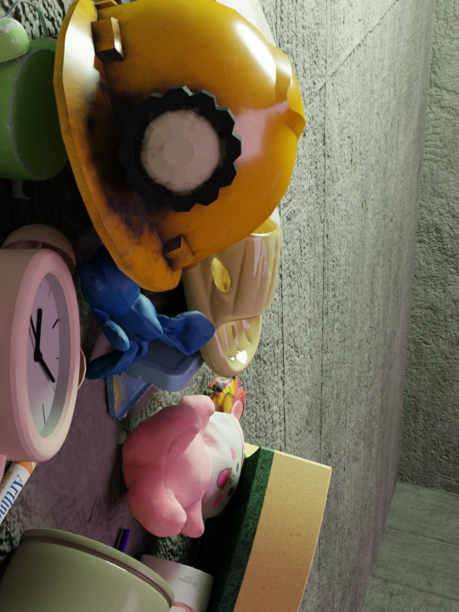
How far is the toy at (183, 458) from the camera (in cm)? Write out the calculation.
Endpoints: (189, 395), (189, 537)
Actual size ≈ 14.7 cm
Apparent size = 537 - 395 = 142 px
Focal length ≈ 780 px
Depth = focal length · actual size / apparent size = 780 · 14.7 / 142 = 80.7 cm
